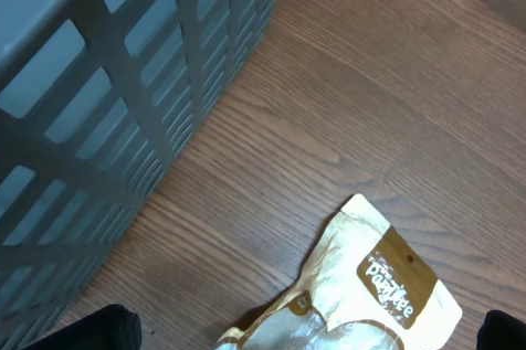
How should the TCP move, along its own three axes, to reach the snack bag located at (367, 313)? The hand-frame displacement from the fingertips to the snack bag located at (367, 313) is 5.1 cm right, 14.1 cm down and 15.3 cm forward.
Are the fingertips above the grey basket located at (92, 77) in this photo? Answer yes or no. No.
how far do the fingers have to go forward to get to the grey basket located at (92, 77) Looks like 4.5 cm.
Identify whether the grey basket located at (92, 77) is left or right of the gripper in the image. Left, I think.
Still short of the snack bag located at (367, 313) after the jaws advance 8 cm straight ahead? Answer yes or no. Yes
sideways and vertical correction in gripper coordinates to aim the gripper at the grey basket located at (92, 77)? It's 6.5 cm left and 5.8 cm up in the gripper's frame.
